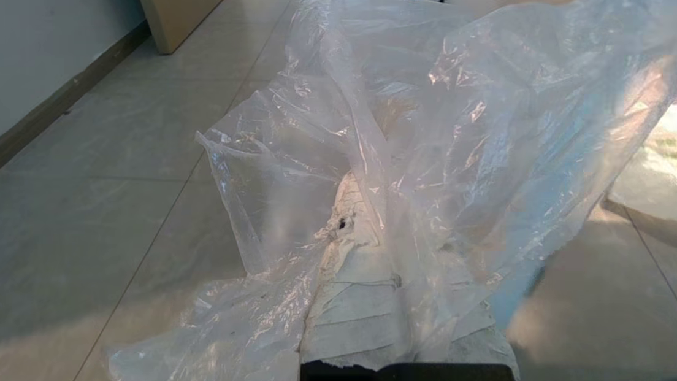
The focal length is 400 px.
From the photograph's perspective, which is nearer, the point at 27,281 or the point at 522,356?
the point at 522,356

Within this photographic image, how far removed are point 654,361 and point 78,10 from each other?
6.620 feet

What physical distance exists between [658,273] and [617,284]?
0.373 feet

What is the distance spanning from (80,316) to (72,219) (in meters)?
0.321

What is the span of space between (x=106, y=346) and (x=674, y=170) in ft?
4.411

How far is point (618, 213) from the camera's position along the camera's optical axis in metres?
1.011

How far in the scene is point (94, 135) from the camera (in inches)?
52.35

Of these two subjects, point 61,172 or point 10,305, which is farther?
point 61,172

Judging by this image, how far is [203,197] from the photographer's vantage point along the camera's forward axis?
109.6cm

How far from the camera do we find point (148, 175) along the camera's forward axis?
117.0cm

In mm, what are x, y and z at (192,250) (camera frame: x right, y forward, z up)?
(-349, 958, -143)

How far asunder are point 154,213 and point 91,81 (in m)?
0.849

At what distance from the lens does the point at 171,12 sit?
175.6 centimetres

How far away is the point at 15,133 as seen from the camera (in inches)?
49.56

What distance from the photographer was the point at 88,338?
79.7 cm

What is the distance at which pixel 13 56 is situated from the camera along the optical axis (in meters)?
1.258

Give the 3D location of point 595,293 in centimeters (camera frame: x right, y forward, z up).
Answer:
(55.8, 83.8, -22.4)

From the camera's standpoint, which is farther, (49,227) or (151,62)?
(151,62)

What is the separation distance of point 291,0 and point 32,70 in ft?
4.507

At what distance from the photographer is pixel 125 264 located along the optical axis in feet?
3.058

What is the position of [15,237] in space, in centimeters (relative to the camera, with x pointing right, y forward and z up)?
(-80.6, 100.4, -11.8)

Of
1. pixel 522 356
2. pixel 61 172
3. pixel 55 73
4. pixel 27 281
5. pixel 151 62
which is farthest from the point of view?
pixel 151 62

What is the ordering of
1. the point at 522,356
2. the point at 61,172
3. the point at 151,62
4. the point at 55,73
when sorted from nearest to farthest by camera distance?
the point at 522,356 → the point at 61,172 → the point at 55,73 → the point at 151,62
